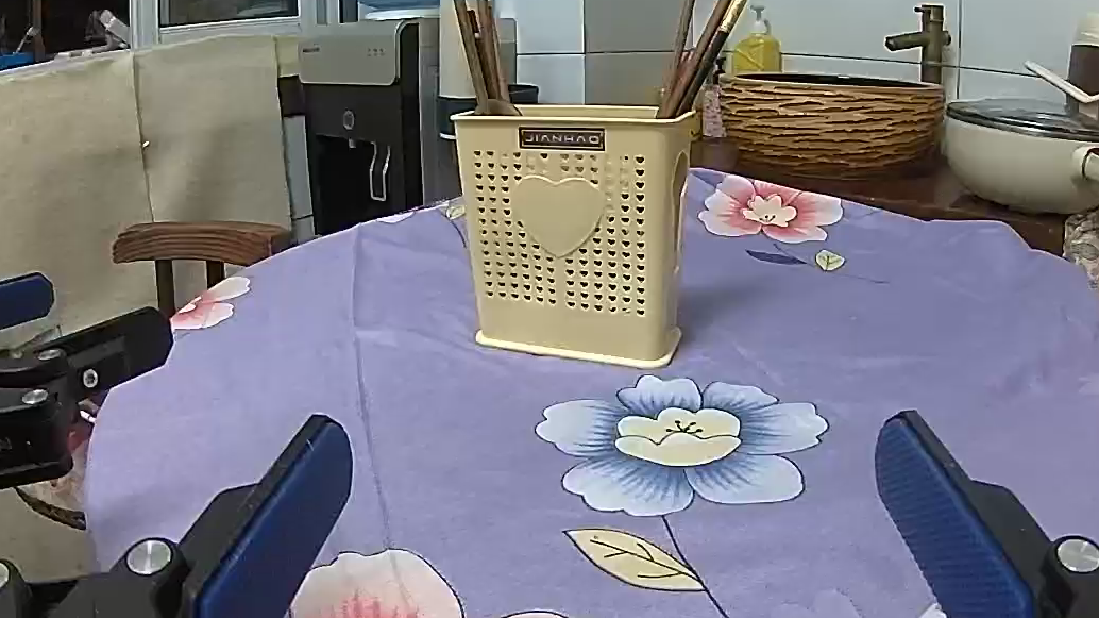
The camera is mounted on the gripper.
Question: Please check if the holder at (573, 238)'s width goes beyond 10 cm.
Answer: Yep.

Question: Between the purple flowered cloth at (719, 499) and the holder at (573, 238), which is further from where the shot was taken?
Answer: The holder.

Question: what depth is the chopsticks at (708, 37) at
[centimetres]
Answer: About 39.3 cm.

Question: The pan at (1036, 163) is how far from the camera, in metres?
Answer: About 0.691 m.

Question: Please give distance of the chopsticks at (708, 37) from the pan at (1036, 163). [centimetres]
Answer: About 55.9 cm.

